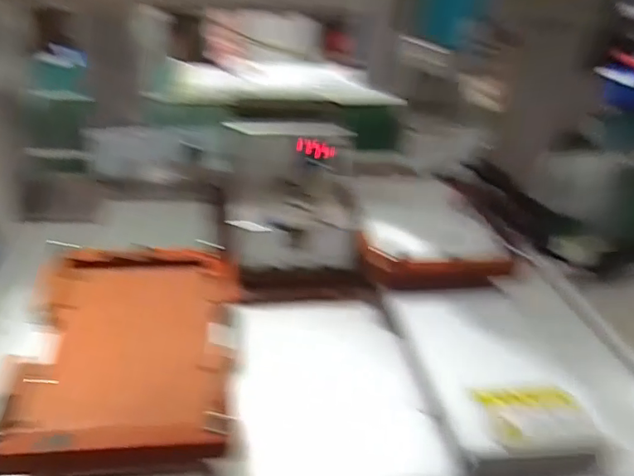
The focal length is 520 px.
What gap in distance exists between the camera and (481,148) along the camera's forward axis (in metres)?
0.72

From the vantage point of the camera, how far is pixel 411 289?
1.702ft

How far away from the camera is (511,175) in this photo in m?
0.72

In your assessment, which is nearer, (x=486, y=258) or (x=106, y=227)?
(x=486, y=258)

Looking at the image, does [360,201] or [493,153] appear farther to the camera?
[493,153]

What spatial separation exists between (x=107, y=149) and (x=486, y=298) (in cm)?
70.7

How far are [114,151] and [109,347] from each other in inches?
23.73

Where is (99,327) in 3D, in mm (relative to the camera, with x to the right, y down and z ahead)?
(-180, 74, 416)

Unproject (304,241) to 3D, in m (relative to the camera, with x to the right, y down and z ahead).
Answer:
(-0.013, 0.004, 0.531)

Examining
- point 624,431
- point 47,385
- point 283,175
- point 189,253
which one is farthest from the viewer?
point 283,175

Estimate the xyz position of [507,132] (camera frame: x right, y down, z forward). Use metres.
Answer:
(0.251, -0.140, 0.704)

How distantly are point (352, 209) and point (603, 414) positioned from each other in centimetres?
29.3

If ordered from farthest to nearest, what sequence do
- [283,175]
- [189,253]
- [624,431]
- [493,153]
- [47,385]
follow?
[493,153] → [283,175] → [189,253] → [624,431] → [47,385]

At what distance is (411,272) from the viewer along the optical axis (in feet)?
1.67

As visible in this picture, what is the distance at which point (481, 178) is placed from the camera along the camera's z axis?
73.0 centimetres

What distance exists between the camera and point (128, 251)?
1.569ft

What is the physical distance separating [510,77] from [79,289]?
1.894ft

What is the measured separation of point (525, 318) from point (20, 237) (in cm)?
54.5

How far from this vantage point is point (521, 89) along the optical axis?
2.244ft

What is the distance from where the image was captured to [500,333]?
48.6cm

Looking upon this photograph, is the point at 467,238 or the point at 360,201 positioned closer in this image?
the point at 467,238

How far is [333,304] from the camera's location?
0.53m

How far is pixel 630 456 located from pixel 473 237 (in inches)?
8.76
